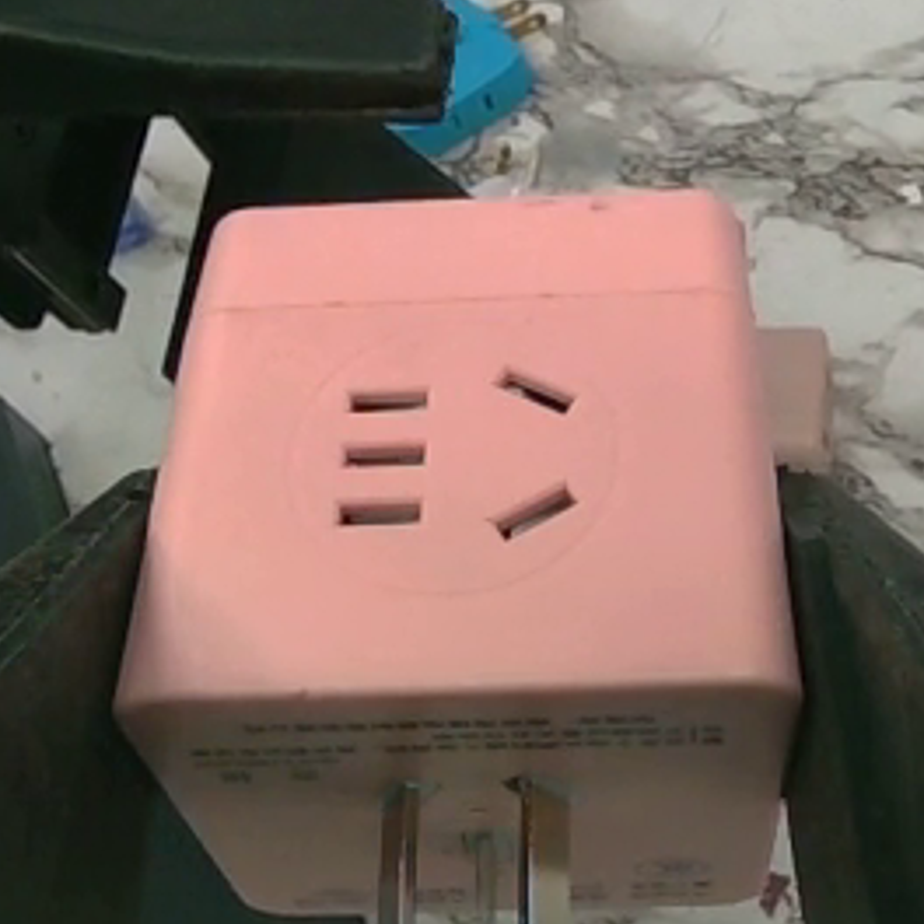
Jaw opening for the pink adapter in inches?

2.2

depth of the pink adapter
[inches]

4.6

